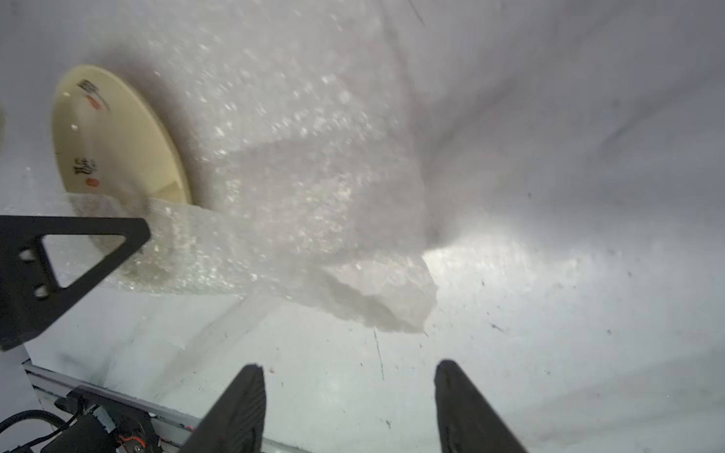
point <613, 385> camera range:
149 millimeters
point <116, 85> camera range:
212 millimeters
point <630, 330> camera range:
138 millimeters
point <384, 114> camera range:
148 millimeters
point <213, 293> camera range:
252 millimeters
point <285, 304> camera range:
222 millimeters
